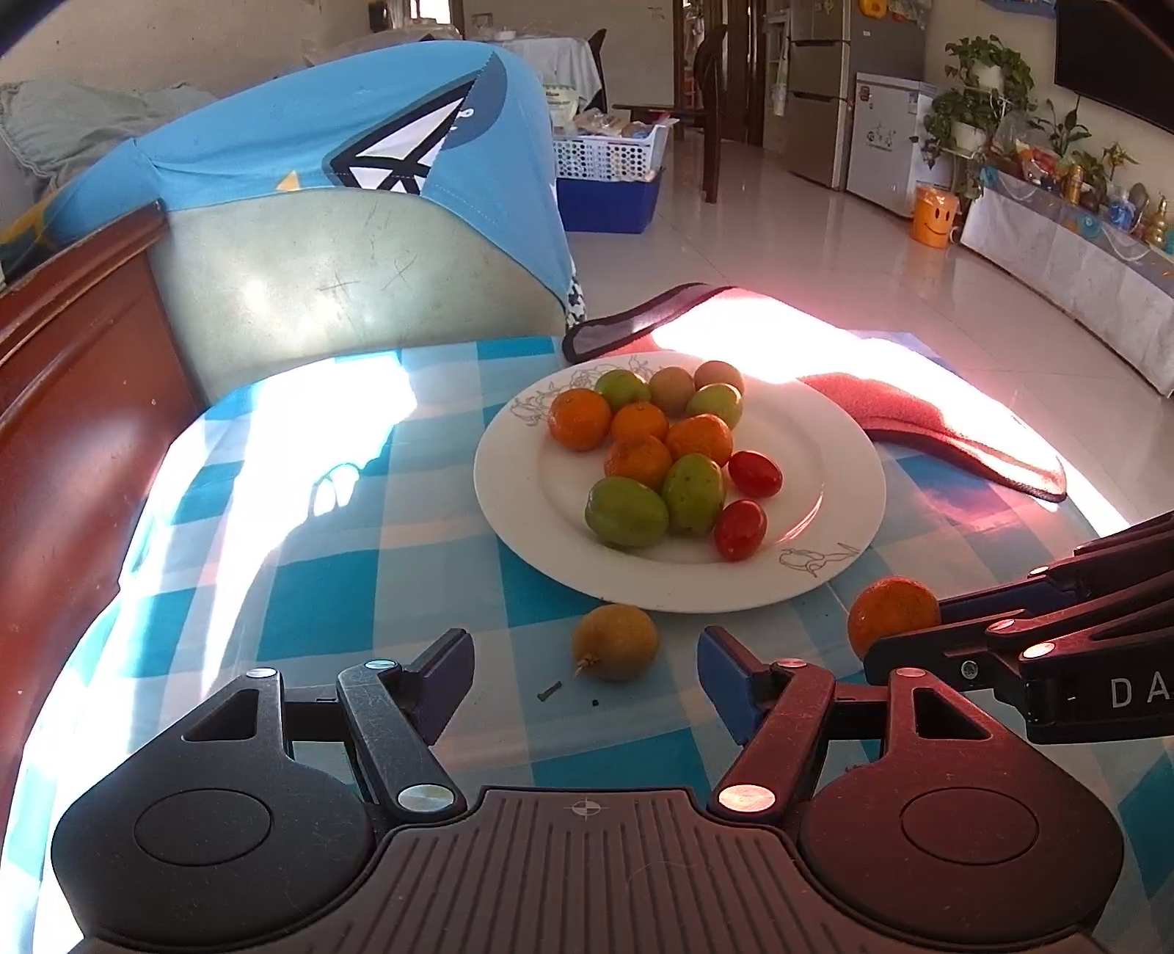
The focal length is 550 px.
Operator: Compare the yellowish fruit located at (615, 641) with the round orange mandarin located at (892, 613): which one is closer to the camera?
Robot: The round orange mandarin
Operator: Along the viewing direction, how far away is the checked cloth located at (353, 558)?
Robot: 24.1 centimetres
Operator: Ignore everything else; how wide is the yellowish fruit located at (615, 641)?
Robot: 3.1 centimetres
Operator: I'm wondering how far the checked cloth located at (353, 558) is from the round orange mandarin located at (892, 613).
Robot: 22.5 centimetres
